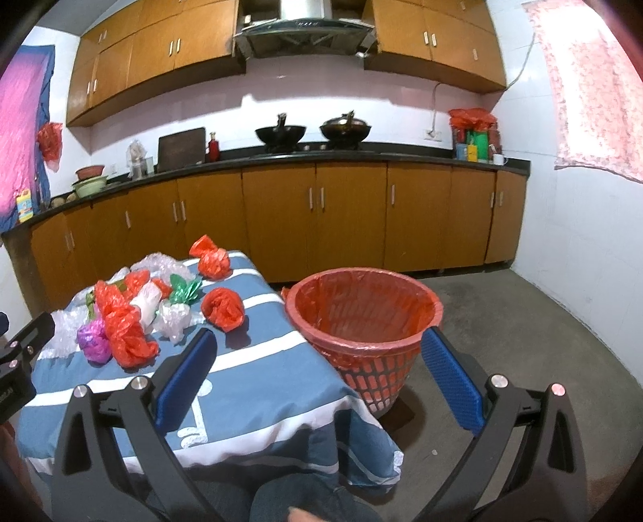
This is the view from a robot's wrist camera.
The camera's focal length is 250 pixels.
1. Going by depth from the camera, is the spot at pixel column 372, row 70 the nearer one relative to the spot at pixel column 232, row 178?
no
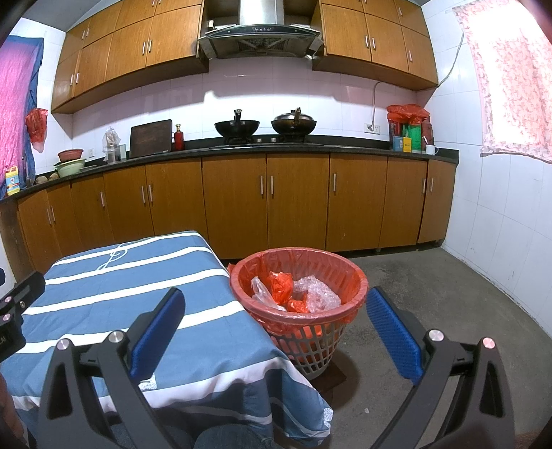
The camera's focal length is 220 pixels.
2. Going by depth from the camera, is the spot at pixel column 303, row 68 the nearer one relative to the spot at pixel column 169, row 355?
no
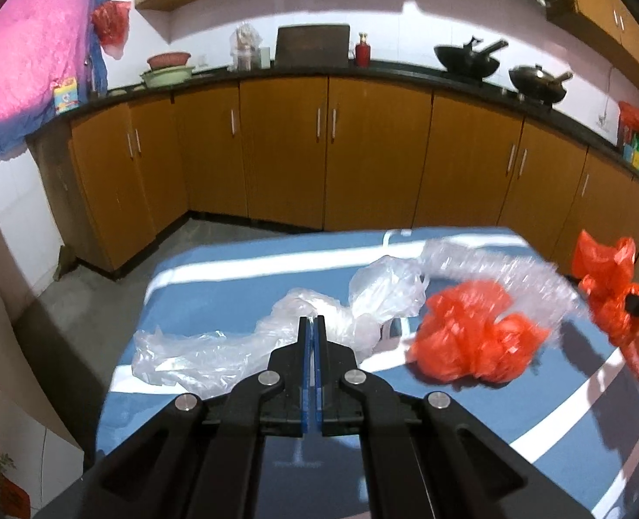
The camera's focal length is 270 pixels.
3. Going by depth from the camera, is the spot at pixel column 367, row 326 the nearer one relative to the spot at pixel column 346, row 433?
no
